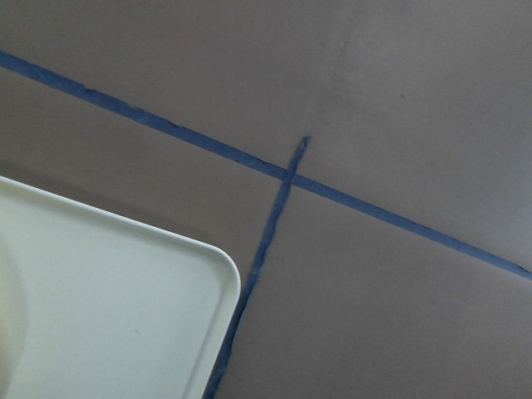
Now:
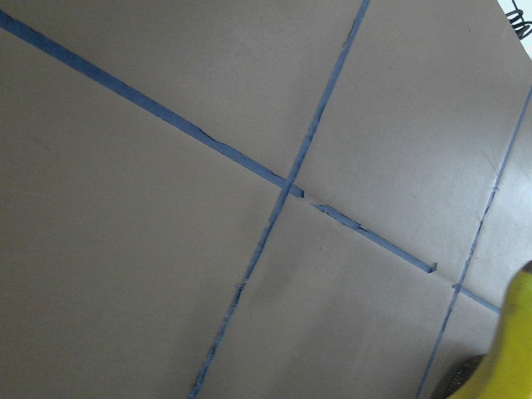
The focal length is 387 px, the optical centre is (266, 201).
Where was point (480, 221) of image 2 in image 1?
out of view
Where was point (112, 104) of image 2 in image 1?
[473, 263]
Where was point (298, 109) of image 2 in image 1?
out of view
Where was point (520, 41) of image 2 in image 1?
out of view
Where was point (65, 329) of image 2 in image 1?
out of view
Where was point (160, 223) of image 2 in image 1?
[504, 343]
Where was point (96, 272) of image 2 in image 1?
[470, 388]
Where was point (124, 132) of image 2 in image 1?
[480, 281]
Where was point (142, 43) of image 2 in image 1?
[486, 214]
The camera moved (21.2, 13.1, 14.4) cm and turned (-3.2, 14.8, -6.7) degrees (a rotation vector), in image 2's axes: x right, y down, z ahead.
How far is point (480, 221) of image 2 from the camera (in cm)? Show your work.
In image 1: out of view, so can't triangulate
Depth ≈ 62.6 cm
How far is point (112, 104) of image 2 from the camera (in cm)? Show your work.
In image 1: (473, 263)
Lens distortion: small
With the camera's turn undone = (473, 263) rotated by (3.2, -14.8, 6.7) degrees = (351, 252)
Parallax in x = 351 - 112 = 239 px
Pixels from centre = 351 - 266 = 85 px
Depth = (focal length × move right - pixels from centre × move ahead) / parallax = (387 × 21.2 - 85 × 14.4) / 239 = (8204.4 - 1224) / 239 = 6980.4 / 239 = 29.2 cm
